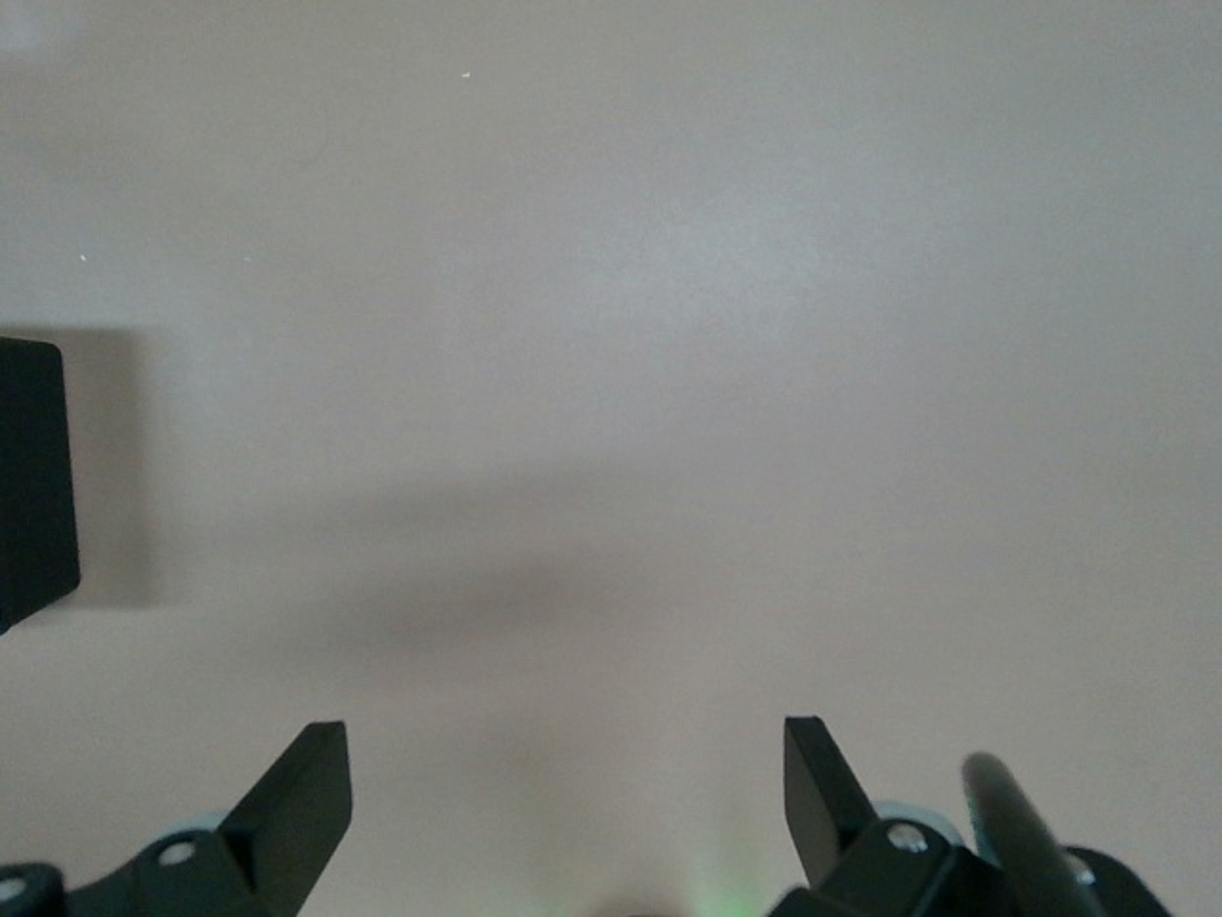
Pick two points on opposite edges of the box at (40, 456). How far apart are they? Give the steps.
Real span ≈ 22.2 cm
Edge pixels: (40, 342), (40, 610)
Span in the image = 610 - 342 = 268 px
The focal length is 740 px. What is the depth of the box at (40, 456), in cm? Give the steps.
Distance = focal length · real span / span in the image = 740 · 22.2 / 268 = 61.3 cm
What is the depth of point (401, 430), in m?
0.655
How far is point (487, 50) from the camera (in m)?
0.610
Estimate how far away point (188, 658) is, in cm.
68.5
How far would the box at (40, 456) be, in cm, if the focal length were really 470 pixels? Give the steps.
Distance = focal length · real span / span in the image = 470 · 22.2 / 268 = 38.9 cm
